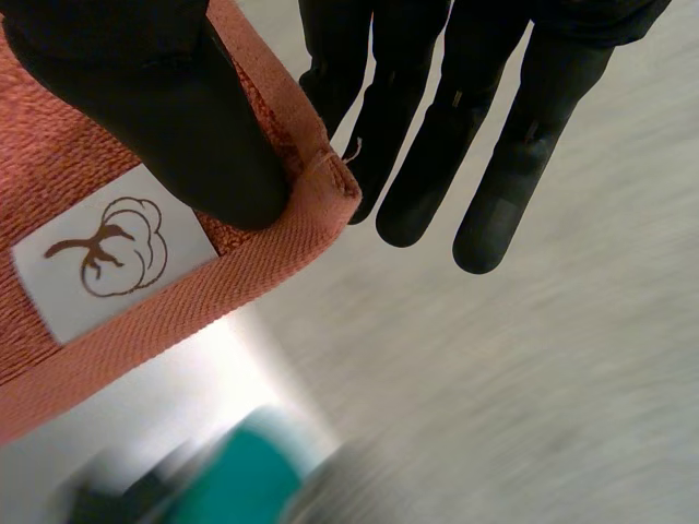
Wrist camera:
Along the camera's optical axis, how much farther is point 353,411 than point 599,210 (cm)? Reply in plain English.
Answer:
Around 8.4cm, I think.
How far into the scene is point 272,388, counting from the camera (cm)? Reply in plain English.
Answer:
The depth is 56.0cm.
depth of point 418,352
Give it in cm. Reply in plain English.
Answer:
Point 418,352 sits about 54.9cm away.
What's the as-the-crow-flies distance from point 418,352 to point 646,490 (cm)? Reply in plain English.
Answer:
Looks like 33.5cm.
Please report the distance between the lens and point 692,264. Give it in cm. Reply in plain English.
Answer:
I'd estimate 48.4cm.
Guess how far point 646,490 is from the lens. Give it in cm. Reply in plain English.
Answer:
Point 646,490 sits about 53.9cm away.
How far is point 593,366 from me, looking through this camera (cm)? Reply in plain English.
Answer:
Roughly 52.3cm from the viewpoint.
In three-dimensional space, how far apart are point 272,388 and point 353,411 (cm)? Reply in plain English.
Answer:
I get 11.1cm.
